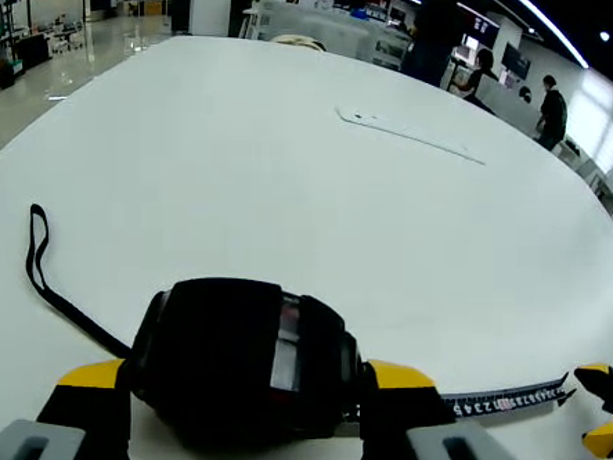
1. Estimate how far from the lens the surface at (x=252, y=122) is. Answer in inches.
13.3 inches or so.
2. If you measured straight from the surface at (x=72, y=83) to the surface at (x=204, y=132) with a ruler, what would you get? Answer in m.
They're about 3.315 meters apart.
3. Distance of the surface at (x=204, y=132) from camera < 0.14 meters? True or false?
False
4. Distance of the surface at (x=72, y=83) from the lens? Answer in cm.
I'd estimate 209.6 centimeters.
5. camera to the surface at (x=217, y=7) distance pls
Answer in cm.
Roughly 371.5 centimeters from the viewpoint.
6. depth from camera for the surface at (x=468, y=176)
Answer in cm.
It's roughly 39.7 centimeters from the lens.
